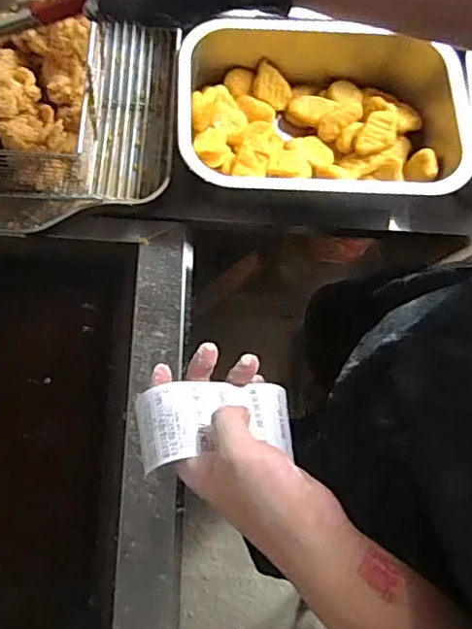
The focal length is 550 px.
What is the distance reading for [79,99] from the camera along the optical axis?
1.714 feet

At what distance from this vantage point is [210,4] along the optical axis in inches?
13.26

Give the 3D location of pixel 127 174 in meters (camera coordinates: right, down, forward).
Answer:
(-0.130, -0.168, 0.618)

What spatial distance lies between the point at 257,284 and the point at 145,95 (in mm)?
689

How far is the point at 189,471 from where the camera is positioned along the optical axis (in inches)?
14.29

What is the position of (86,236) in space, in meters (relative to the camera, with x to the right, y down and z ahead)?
(-0.173, -0.092, 0.598)

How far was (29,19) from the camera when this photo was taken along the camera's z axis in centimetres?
38.7

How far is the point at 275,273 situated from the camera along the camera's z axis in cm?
126.4

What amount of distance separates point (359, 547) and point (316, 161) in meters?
0.436

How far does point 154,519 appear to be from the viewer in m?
0.554

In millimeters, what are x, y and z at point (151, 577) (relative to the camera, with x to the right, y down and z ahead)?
(-86, 241, 538)

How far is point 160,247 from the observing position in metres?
0.614

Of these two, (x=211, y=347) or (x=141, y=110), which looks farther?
(x=141, y=110)

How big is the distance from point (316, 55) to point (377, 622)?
58.3 cm

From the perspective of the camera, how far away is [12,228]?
573 mm

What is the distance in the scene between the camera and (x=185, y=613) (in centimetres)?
129.1

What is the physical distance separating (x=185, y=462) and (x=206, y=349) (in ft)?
0.265

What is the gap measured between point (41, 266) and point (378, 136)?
436 mm

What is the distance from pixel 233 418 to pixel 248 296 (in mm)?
931
